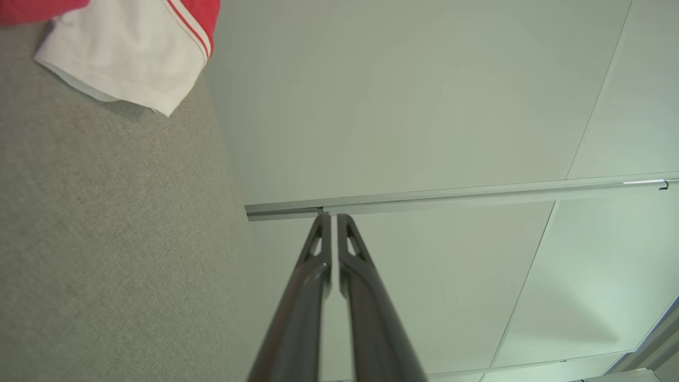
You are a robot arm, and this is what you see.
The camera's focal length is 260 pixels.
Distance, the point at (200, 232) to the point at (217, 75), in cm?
About 46.6cm.
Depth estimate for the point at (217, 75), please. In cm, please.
About 59.1cm.
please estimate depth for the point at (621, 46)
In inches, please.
About 23.9in.
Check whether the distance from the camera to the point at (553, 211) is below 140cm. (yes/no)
Yes.
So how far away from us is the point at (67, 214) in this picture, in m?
About 0.141m.
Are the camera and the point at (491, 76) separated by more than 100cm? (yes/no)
No.
